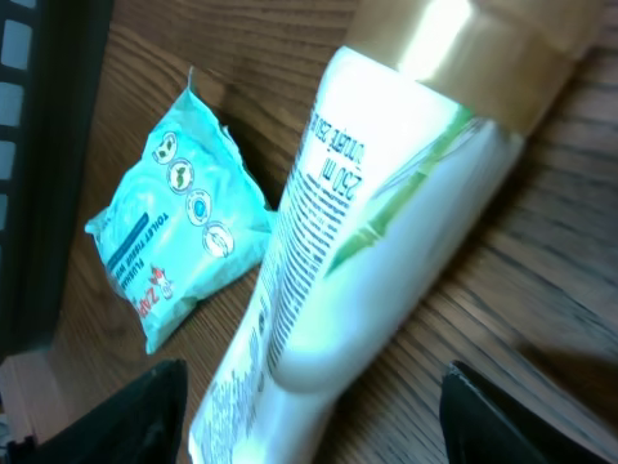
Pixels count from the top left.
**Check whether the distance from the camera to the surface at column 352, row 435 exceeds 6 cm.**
Yes.

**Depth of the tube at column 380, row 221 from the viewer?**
Roughly 9.0 cm from the viewpoint.

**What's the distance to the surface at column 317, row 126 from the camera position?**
It's roughly 10.0 cm from the lens.

